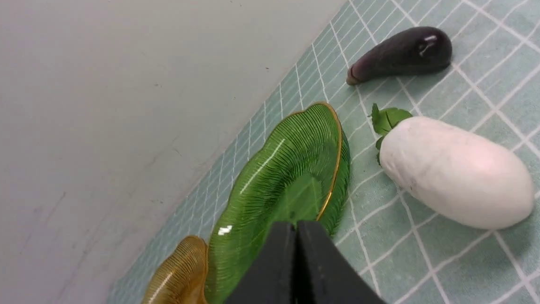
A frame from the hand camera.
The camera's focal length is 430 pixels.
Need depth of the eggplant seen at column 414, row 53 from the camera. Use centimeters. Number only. 38.4
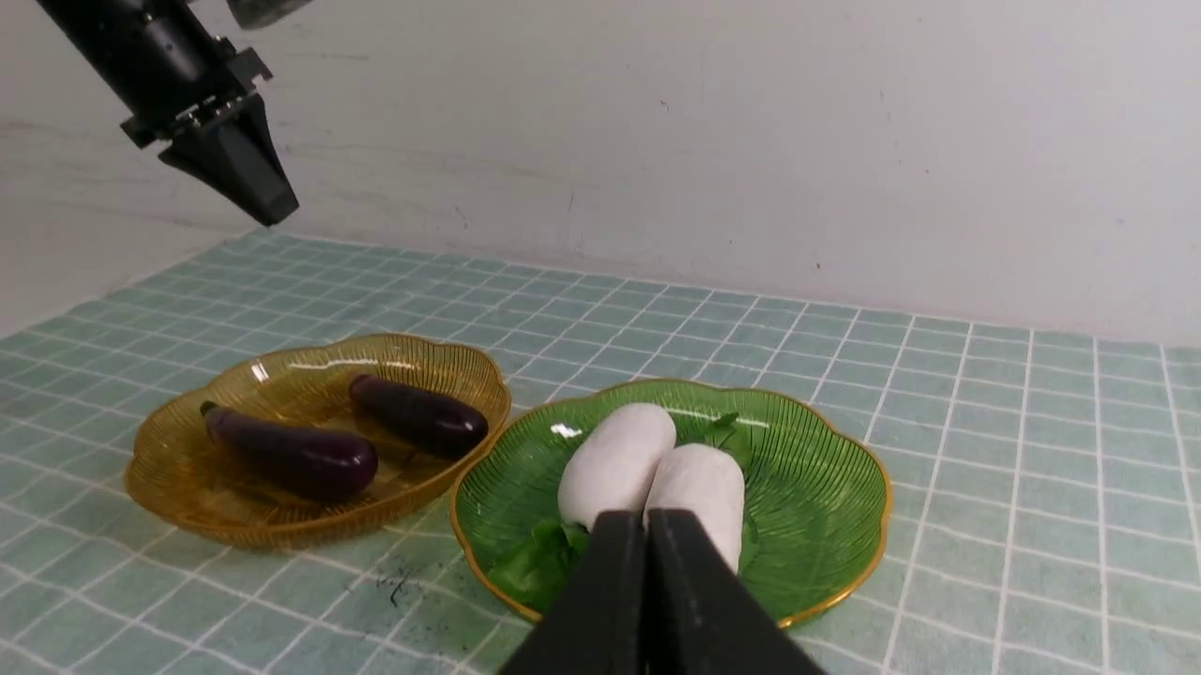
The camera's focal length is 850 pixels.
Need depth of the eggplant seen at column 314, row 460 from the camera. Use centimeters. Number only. 54.0
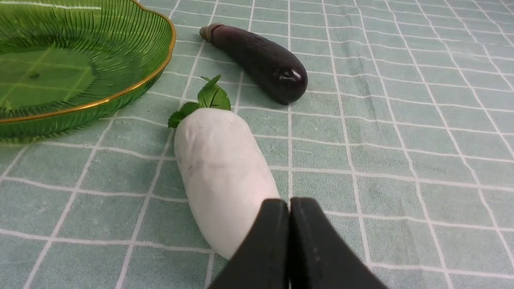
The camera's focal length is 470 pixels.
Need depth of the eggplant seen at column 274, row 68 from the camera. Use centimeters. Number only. 41.6
